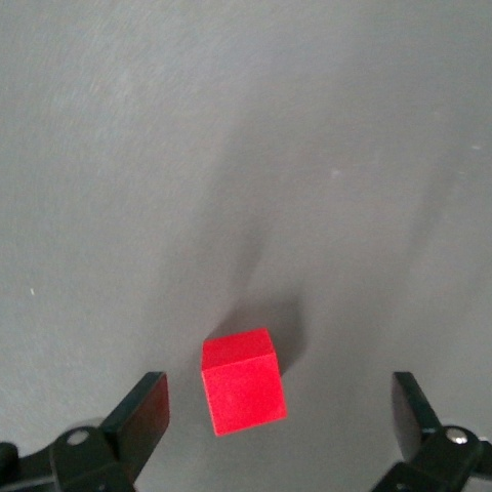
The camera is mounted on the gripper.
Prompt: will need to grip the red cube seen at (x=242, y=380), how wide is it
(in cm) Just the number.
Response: 3

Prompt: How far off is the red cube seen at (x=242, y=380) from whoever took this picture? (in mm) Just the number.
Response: 173

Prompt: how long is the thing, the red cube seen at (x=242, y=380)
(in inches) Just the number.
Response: 2

